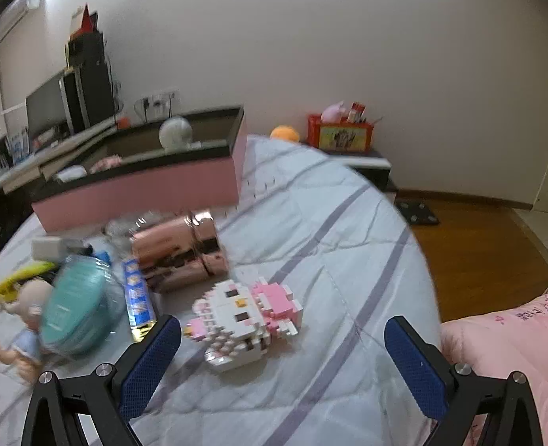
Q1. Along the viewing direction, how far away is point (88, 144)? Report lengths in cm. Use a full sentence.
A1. Along the camera's viewing axis, point (88, 144) is 89.3 centimetres out.

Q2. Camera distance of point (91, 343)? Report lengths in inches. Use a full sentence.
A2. From the viewpoint of this photo, point (91, 343) is 4.1 inches away.

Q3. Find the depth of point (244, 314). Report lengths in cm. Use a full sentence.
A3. Measured from the camera, point (244, 314) is 10.4 centimetres away.

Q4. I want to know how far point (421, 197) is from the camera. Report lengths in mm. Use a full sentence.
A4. From where the picture was taken, point (421, 197) is about 1596 millimetres away.

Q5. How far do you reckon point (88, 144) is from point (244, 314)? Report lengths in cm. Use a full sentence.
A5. The distance separating point (88, 144) and point (244, 314) is roughly 127.4 centimetres.

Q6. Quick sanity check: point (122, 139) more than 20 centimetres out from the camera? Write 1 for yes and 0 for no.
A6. 1

